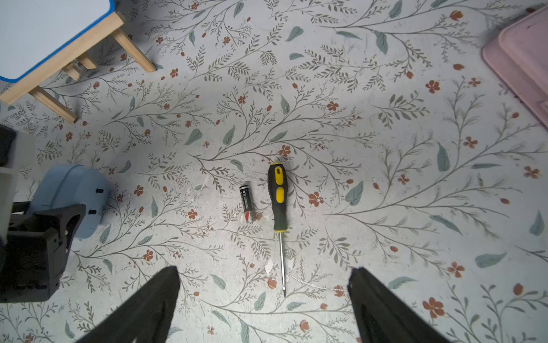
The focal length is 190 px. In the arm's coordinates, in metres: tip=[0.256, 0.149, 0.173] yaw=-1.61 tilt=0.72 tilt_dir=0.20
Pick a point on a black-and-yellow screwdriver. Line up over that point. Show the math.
Black-and-yellow screwdriver: pixel (278, 199)
Where the gripper would land: (292, 240)
Gap right in the image ≈ -0.015 m
Gap up in the image ≈ 0.048 m
Image right, in the arm's axes = (cos(yaw), sin(yaw)) = (cos(-1.61), sin(-1.61)) = (-0.039, -0.999)
Image up, in the arm's axes = (-sin(yaw), cos(yaw)) = (0.999, -0.039)
Move = gap right * image right + gap up * image up = -0.015 * (-0.039, -0.999) + 0.048 * (0.999, -0.039) = (0.049, 0.013) m
Goal = tip + move = (0.256, 0.149) + (0.049, 0.013) = (0.305, 0.162) m
Distance to move = sqrt(0.049^2 + 0.013^2) = 0.051 m
Already lined up (within 0.02 m)? 0.051 >= 0.02, so no
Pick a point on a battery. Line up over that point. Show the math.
Battery: pixel (246, 203)
Where the gripper would land: (292, 240)
Gap right in the image ≈ -0.059 m
Gap up in the image ≈ 0.045 m
Image right, in the arm's axes = (cos(yaw), sin(yaw)) = (cos(-1.61), sin(-1.61)) = (-0.039, -0.999)
Image up, in the arm's axes = (-sin(yaw), cos(yaw)) = (0.999, -0.039)
Move = gap right * image right + gap up * image up = -0.059 * (-0.039, -0.999) + 0.045 * (0.999, -0.039) = (0.047, 0.057) m
Goal = tip + move = (0.256, 0.149) + (0.047, 0.057) = (0.303, 0.206) m
Distance to move = sqrt(0.047^2 + 0.057^2) = 0.074 m
Already lined up (within 0.02 m)? 0.074 >= 0.02, so no
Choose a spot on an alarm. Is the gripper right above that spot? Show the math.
Alarm: pixel (71, 196)
Where the gripper would land: (292, 240)
Gap right in the image ≈ -0.273 m
Gap up in the image ≈ 0.048 m
Image right, in the arm's axes = (cos(yaw), sin(yaw)) = (cos(-1.61), sin(-1.61)) = (-0.039, -0.999)
Image up, in the arm's axes = (-sin(yaw), cos(yaw)) = (0.999, -0.039)
Move = gap right * image right + gap up * image up = -0.273 * (-0.039, -0.999) + 0.048 * (0.999, -0.039) = (0.059, 0.271) m
Goal = tip + move = (0.256, 0.149) + (0.059, 0.271) = (0.315, 0.420) m
Distance to move = sqrt(0.059^2 + 0.271^2) = 0.277 m
Lined up (within 0.02 m)? 0.277 >= 0.02, so no
